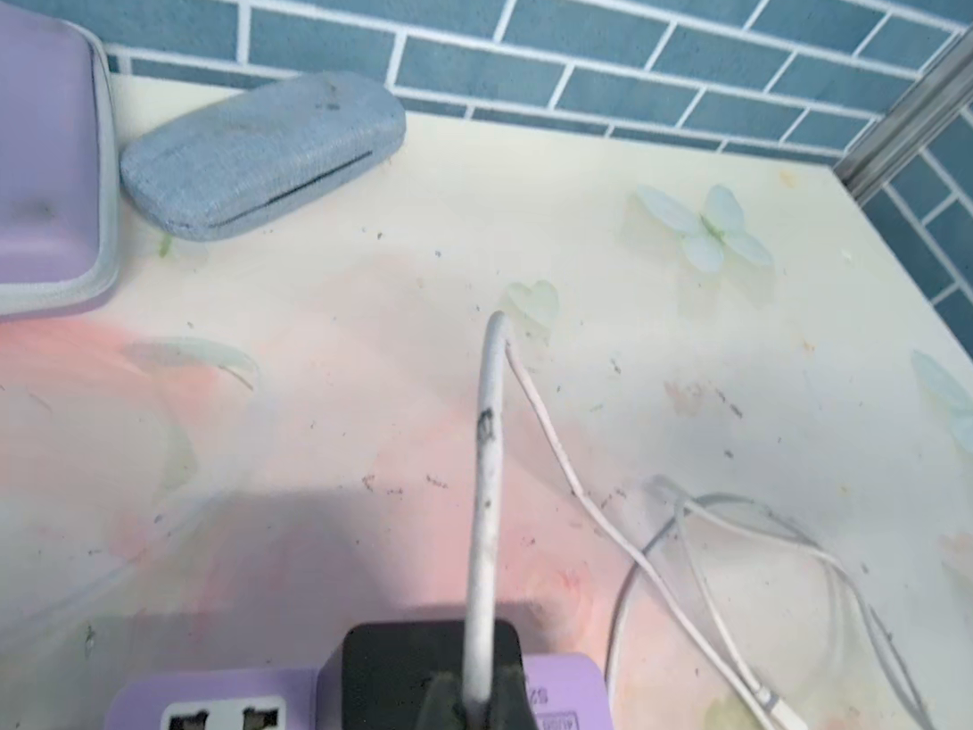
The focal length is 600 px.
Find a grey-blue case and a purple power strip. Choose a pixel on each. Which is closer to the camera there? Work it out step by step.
Grey-blue case: at (241, 161), depth ≈ 28.6 cm
Purple power strip: at (568, 692), depth ≈ 20.4 cm
Compare the depths: 20.4 < 28.6
Answer: purple power strip
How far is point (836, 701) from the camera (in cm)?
27.6
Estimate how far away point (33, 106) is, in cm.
25.1
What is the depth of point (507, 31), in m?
0.387
